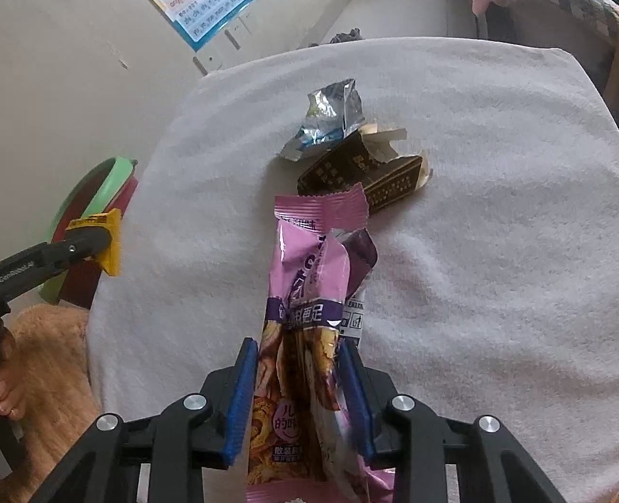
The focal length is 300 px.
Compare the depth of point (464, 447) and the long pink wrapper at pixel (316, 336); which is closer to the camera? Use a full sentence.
Weighing point (464, 447) against the long pink wrapper at pixel (316, 336) for camera distance, the nearer is point (464, 447).

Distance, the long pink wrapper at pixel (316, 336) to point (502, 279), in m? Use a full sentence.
From the long pink wrapper at pixel (316, 336) to point (502, 279) it is 0.126 meters.

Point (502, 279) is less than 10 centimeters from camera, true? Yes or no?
no

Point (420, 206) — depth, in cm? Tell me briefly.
The distance from the camera to point (420, 206) is 18.7 centimeters.

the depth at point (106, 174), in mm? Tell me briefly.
The z-distance from the camera to point (106, 174) is 404 millimeters.

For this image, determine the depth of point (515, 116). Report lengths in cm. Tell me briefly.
From the lens, point (515, 116) is about 18.5 centimeters away.

